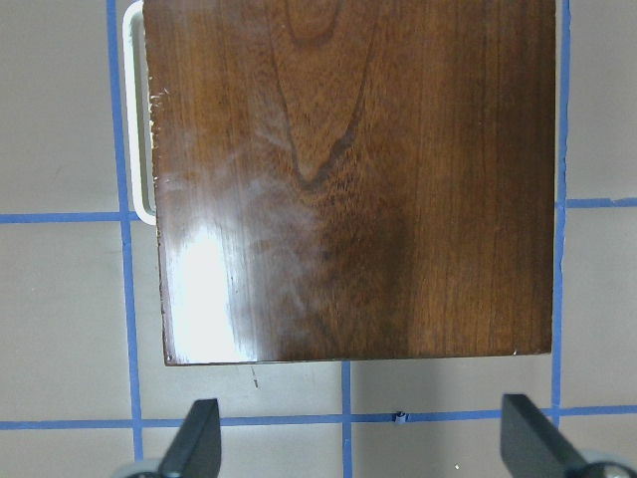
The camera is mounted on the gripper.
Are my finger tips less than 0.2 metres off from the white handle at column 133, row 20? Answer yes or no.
No.
